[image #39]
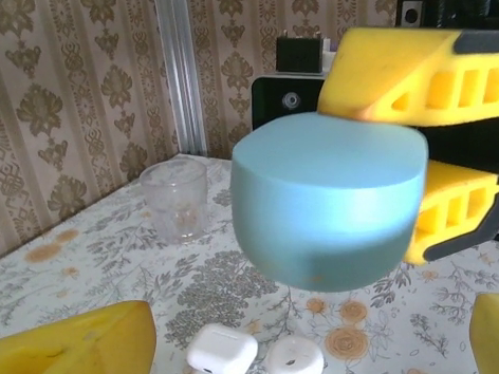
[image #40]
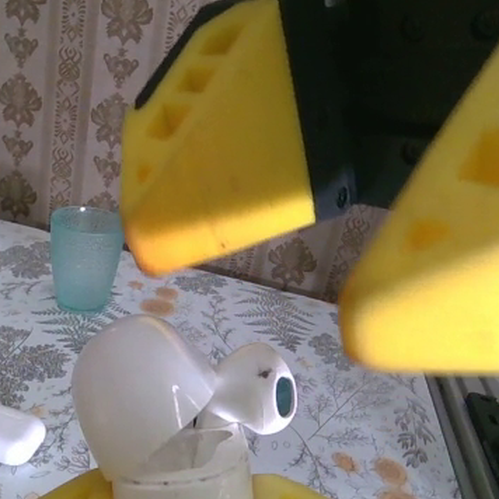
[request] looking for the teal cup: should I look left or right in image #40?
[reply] Left
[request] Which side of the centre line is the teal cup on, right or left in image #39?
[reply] Right
